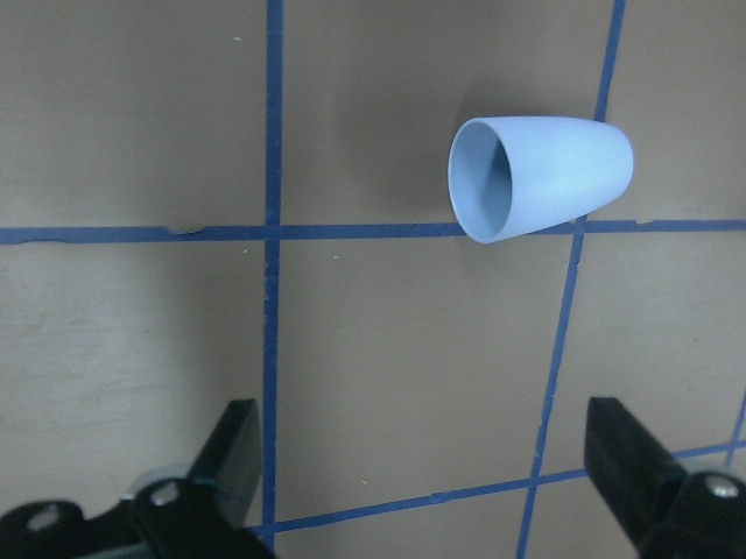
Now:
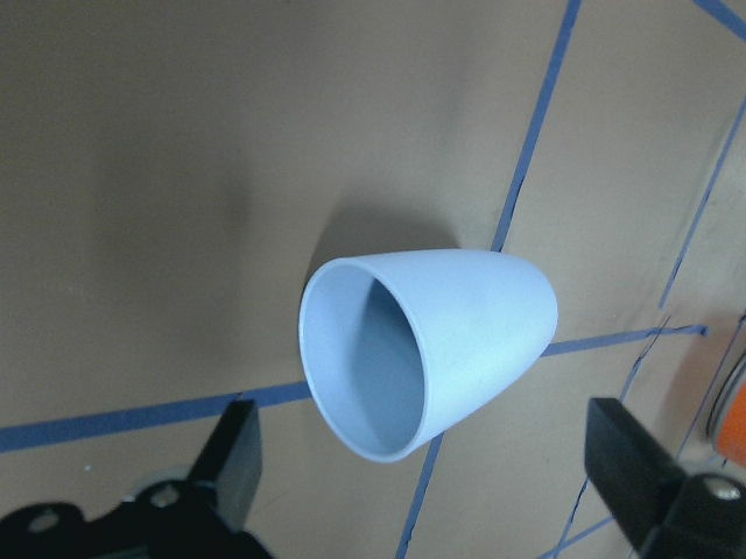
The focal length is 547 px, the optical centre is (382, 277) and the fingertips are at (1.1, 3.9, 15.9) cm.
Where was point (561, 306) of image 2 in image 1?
[674, 179]
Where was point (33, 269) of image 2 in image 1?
[307, 137]
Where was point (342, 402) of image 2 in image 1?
[474, 216]
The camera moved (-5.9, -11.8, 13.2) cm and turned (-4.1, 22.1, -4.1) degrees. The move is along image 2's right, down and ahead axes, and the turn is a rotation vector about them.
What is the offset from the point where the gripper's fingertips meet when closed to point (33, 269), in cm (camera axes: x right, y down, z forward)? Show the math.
Match in image 1: (307, 137)
Lens distortion: small
Corrected for the turn = (307, 137) rotated by (4.1, -22.1, 4.1) degrees = (77, 57)
Disparity in y = 57 − 269 = -212 px
Pixels from centre = 57 − 277 = -220 px
Depth = (focal length × move down − pixels from centre × move ahead) ÷ disparity = (547 × (-11.8) − (-220) × 13.2) ÷ (-212) = (-6454.6 − (-2904)) ÷ (-212) = -3550.6 ÷ (-212) = 16.7 cm
Right of the camera = (x − centre x) × depth ÷ focal length = (33 − 382) × 16.7 ÷ 547 = -10.7 cm
Down from the camera = (y − centre y) × depth ÷ focal length = (269 − 277) × 16.7 ÷ 547 = -0.2 cm
Offset = (right, down, depth) − fingertips = (-10.7, -0.2, 16.7) − (1.1, 3.9, 15.9) = (-11.8, -4.1, 0.8) cm
Is that point where the fingertips would close? no
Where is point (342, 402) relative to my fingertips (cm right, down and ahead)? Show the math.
Match in image 1: (474, 216)
Lens distortion: small
Corrected for the turn = (474, 216) rotated by (4.1, -22.1, 4.1) degrees = (266, 174)
Disparity in y = 174 − 402 = -228 px
Pixels from centre = 174 − 277 = -103 px
Depth = (focal length × move down − pixels from centre × move ahead) ÷ disparity = (547 × (-11.8) − (-103) × 13.2) ÷ (-228) = (-6454.6 − (-1359.6)) ÷ (-228) = -5095 ÷ (-228) = 22.3 cm
Right of the camera = (x − centre x) × depth ÷ focal length = (342 − 382) × 22.3 ÷ 547 = -1.6 cm
Down from the camera = (y − centre y) × depth ÷ focal length = (402 − 277) × 22.3 ÷ 547 = 5.1 cm
Offset = (right, down, depth) − fingertips = (-1.6, 5.1, 22.3) − (1.1, 3.9, 15.9) = (-2.7, 1.2, 6.4) cm
Is that point where the fingertips would close? no
